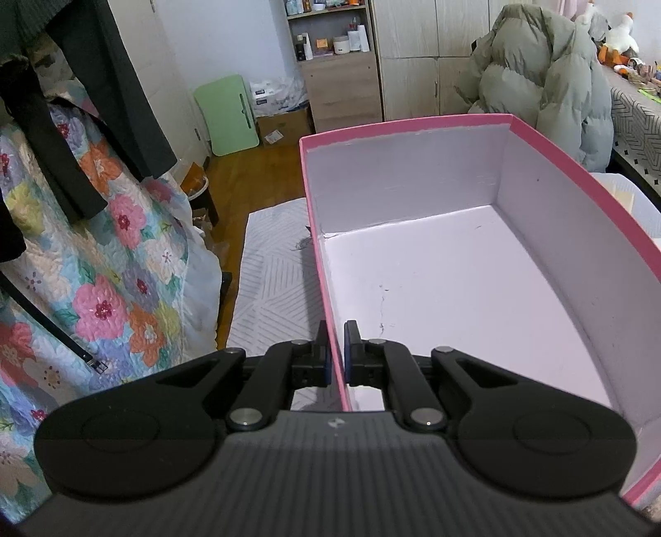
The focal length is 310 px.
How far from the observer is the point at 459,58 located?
1536 millimetres

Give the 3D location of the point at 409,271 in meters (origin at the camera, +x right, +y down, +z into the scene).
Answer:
(0.067, 0.013, 0.268)

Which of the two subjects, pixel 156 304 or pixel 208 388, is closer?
pixel 208 388

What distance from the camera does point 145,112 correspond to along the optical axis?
58.3 centimetres

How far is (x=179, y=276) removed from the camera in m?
0.93

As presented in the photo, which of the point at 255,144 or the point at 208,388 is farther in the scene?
the point at 255,144

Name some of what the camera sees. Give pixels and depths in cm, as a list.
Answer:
- puffy grey coat (550, 82): 60.3 cm
- floral quilt (107, 264): 66.1 cm
- pink box (579, 174): 18.6 cm

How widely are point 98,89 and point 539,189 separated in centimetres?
87.7

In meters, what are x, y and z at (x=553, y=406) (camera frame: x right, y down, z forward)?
(0.052, 0.036, 0.053)

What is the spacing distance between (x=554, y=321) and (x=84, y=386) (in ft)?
2.80

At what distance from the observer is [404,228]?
30.2cm

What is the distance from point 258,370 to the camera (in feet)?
0.26

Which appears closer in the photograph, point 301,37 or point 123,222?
point 123,222

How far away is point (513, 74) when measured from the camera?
0.73m

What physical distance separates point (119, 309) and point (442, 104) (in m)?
2.05

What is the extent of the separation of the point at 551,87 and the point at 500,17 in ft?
1.41

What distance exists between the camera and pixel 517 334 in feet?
0.69

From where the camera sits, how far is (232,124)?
2.09 metres
